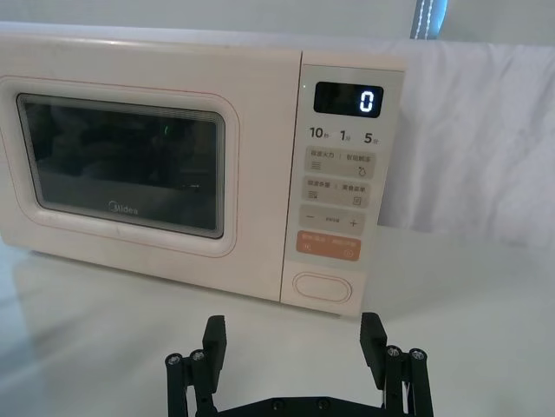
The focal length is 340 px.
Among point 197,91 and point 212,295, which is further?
point 212,295

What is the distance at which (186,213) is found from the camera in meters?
0.347

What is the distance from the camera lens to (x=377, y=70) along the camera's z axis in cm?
25.6

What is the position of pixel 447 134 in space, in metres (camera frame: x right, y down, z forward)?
(0.298, -0.133, 0.590)

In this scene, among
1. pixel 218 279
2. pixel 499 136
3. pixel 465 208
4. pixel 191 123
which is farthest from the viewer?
pixel 465 208

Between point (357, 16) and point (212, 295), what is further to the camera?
point (357, 16)

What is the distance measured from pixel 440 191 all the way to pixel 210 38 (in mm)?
501

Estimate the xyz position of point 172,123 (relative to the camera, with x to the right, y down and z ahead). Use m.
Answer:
(-0.096, -0.079, 0.312)

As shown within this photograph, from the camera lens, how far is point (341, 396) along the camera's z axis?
0.273m

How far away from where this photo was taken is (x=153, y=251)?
36.8 cm

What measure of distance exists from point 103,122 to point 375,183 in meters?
0.259

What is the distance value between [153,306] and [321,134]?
0.241 m

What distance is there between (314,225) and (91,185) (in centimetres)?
23.8

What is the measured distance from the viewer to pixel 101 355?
290 mm

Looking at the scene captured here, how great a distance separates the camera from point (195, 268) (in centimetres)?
36.3

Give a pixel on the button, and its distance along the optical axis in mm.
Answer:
(320, 286), 335 mm

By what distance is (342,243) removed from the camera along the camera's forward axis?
1.028ft

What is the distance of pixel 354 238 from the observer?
309 millimetres
